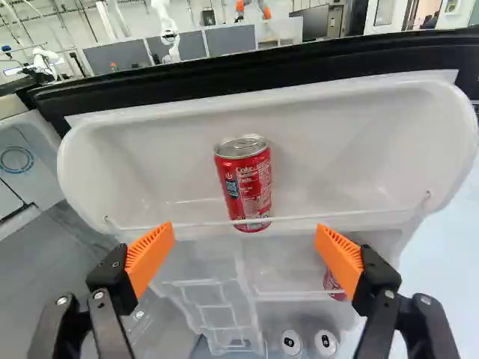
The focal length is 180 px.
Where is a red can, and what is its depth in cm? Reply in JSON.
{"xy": [242, 157], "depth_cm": 15.6}
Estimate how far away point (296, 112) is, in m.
0.189
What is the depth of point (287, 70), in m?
0.165
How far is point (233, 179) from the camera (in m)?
0.167
